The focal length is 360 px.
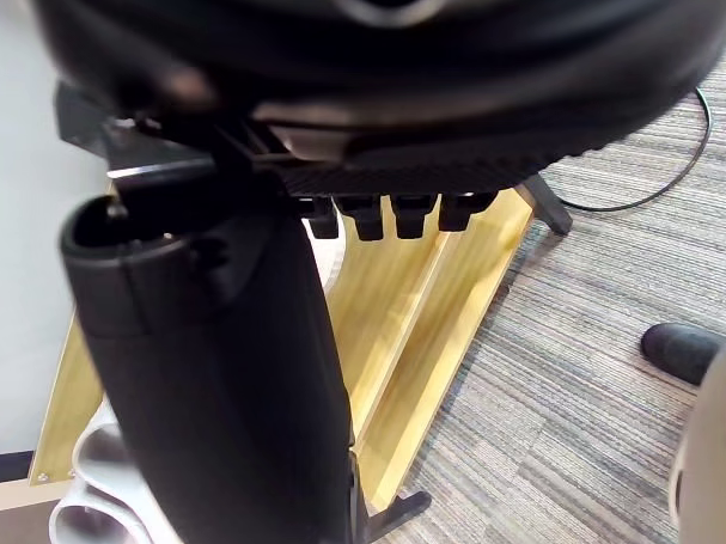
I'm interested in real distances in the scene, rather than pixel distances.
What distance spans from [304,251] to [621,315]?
22.68 inches

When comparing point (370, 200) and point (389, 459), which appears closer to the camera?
point (370, 200)

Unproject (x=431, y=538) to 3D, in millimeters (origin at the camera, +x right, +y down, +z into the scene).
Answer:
(118, 463, 611)

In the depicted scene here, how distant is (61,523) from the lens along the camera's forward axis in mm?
330

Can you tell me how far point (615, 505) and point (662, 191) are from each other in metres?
0.430

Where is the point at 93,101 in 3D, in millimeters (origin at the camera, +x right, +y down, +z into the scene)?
(-35, -23, 49)

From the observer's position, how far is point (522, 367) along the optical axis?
0.568 m

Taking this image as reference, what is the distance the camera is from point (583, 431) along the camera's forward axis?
50.2 cm

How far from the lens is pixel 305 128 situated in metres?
0.048

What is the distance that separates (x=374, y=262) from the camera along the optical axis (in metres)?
0.396

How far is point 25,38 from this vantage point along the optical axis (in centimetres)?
28.6

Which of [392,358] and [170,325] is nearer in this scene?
[170,325]

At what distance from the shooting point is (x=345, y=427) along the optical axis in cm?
7.7

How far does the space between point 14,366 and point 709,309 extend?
79.4 centimetres

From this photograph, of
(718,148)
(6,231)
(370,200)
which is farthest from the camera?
(718,148)

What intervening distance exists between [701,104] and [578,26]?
2.157 ft

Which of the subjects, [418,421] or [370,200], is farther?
[418,421]

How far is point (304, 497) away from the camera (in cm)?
6.1

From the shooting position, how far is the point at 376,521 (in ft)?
1.747

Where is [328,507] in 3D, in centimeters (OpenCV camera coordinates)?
(-0.7, 4.4, 6.7)

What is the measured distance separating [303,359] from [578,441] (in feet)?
1.942

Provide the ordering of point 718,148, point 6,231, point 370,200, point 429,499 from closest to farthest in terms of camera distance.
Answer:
point 370,200, point 6,231, point 718,148, point 429,499

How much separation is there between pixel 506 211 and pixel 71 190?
50.2cm
